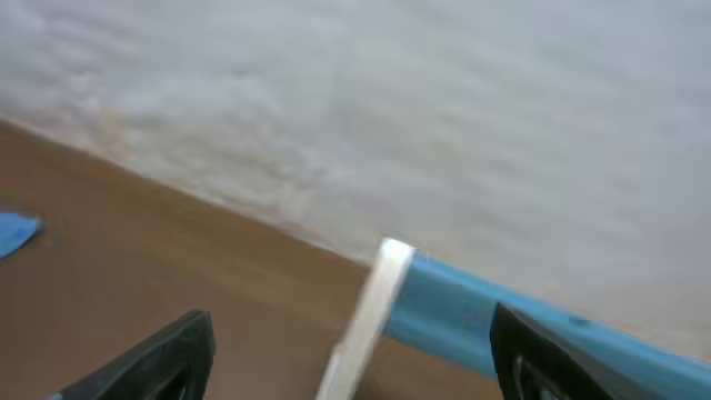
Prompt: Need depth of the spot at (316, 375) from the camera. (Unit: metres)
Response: 0.463m

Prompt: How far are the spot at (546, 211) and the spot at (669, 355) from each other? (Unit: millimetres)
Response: 286mm

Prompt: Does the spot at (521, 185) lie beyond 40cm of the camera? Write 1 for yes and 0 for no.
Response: 1

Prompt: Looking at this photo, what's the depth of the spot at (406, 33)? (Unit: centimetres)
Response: 45.6cm

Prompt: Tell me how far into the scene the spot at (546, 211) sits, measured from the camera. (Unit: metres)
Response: 0.518m

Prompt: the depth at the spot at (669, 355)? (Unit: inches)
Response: 10.0in

